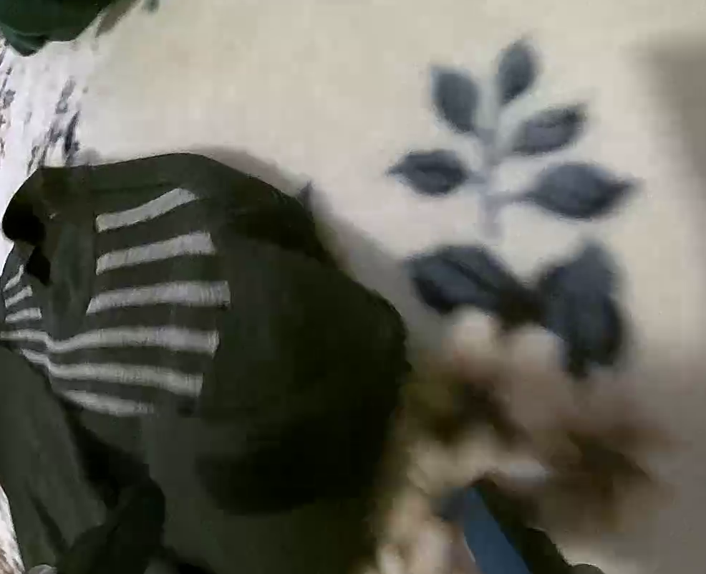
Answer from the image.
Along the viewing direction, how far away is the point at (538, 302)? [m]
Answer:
0.108 metres
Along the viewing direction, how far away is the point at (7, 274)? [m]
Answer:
0.357 metres
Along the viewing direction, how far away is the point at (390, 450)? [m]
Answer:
0.127 metres
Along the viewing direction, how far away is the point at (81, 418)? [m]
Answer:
0.225 metres
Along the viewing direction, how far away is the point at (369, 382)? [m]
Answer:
0.122 metres
